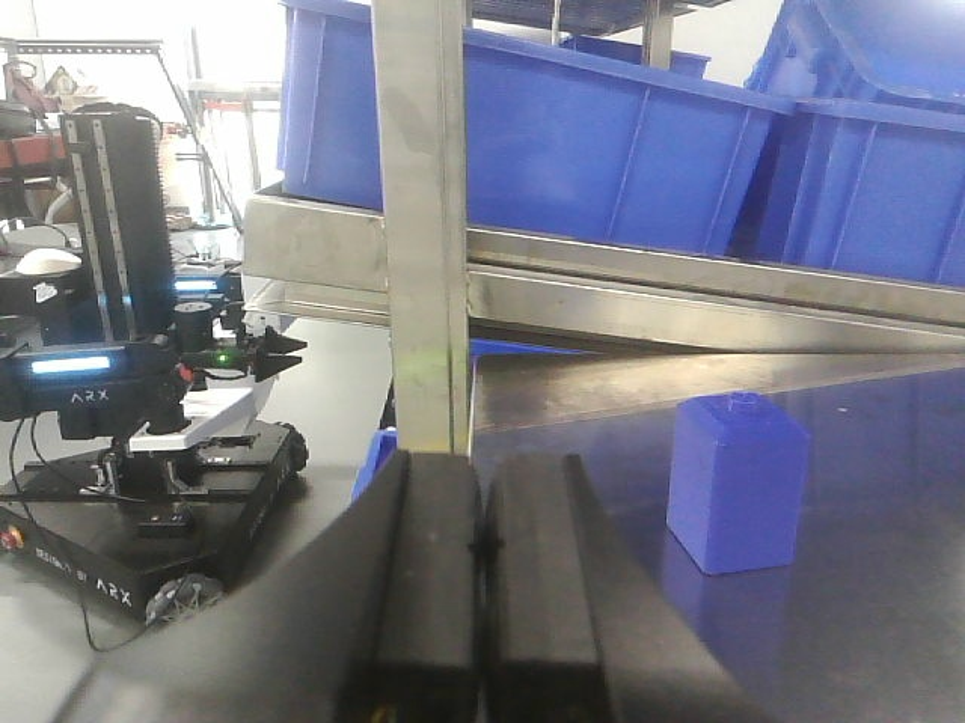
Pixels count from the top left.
the smaller blue bin at (739, 467) actual length: 0.082 metres
more remote of the deep blue plastic bin at (866, 199) and the smaller blue bin at (739, 467): the deep blue plastic bin
